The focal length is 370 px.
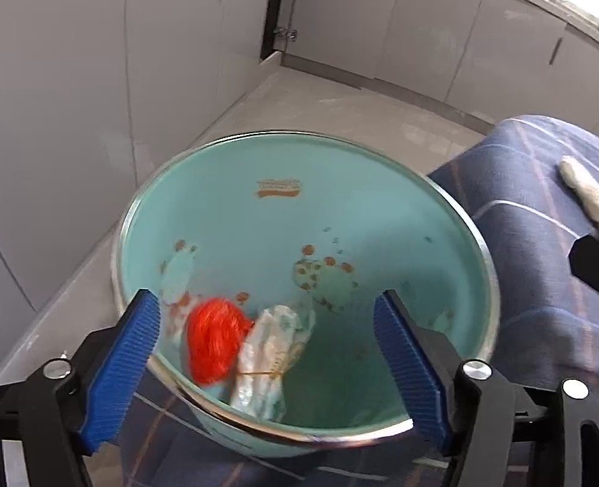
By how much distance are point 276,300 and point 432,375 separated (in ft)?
1.053

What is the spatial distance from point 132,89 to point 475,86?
5.144 ft

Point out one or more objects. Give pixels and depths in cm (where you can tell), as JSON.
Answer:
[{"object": "crumpled wrapper", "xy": [271, 361], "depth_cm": 35.1}, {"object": "red net", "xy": [214, 343]}, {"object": "teal bucket", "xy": [386, 215], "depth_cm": 29.7}]

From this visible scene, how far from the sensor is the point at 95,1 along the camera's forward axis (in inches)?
17.45

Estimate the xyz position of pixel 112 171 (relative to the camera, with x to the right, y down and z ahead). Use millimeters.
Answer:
(-407, -151, 732)

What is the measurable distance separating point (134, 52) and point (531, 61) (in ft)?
5.550

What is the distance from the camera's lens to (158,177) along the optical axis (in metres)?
0.214

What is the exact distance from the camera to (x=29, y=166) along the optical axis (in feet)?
1.553

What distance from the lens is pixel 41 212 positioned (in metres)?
0.546

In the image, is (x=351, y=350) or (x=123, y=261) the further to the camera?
(x=351, y=350)

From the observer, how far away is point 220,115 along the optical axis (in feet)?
4.285

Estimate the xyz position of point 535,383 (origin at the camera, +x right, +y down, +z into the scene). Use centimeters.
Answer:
(12.4, 7.6, 15.8)

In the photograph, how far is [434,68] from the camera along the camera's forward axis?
1.566 m

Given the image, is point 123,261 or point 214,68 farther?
point 214,68

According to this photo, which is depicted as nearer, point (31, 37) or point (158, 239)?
point (158, 239)

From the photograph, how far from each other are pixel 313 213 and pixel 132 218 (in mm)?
172

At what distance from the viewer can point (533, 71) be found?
139.3cm

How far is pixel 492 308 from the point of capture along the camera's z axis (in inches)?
7.69
